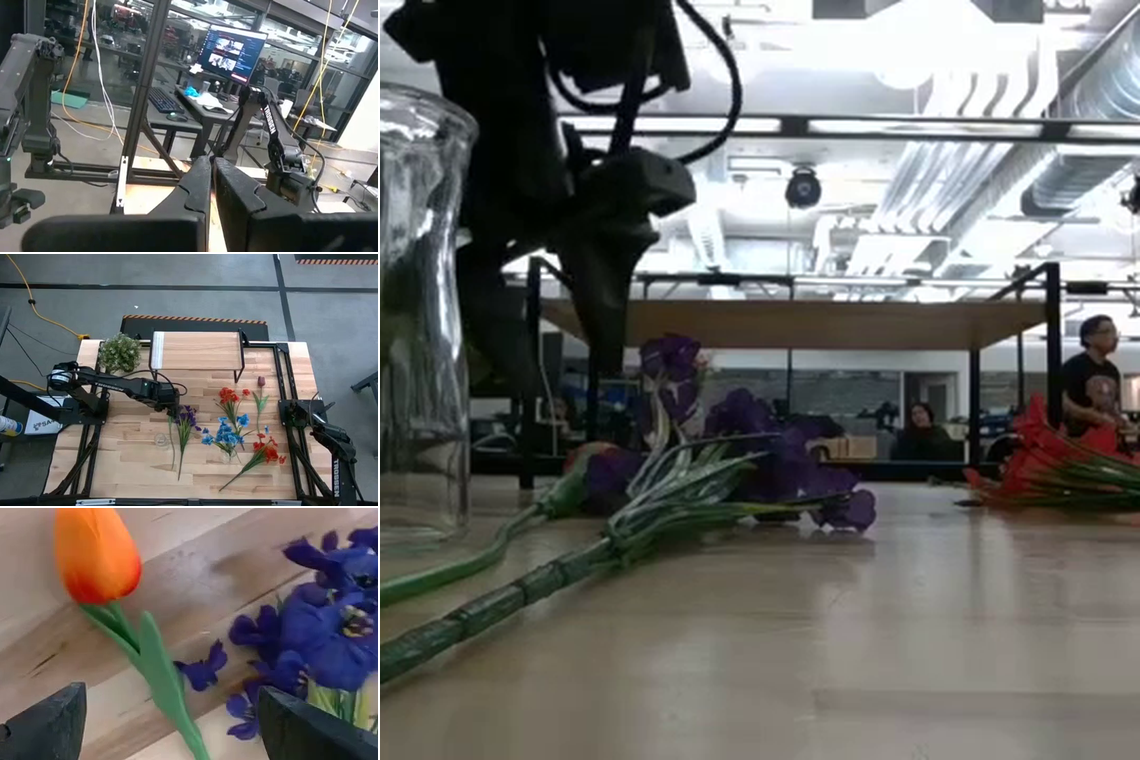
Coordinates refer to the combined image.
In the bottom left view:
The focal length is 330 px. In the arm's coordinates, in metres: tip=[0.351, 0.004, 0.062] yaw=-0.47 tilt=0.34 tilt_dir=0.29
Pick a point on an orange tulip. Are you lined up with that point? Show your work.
Orange tulip: at (96, 548)
Going straight down, the gripper lands at: (143, 672)
Error right in the image ≈ -0.023 m
Error up in the image ≈ 0.054 m
Image right, in the arm's axes = (cos(yaw), sin(yaw)) = (cos(-0.47), sin(-0.47)) = (0.892, -0.453)
Image up, in the arm's axes = (-sin(yaw), cos(yaw)) = (0.453, 0.892)
Move = error right * image right + error up * image up = -0.023 * (0.892, -0.453) + 0.054 * (0.453, 0.892) = (0.004, 0.059) m
Goal = tip + move = (0.351, 0.004) + (0.004, 0.059) = (0.355, 0.063) m
Length of the move = sqrt(0.004^2 + 0.059^2) = 0.059 m
Lined up (within 0.02 m)? 0.059 >= 0.02, so no
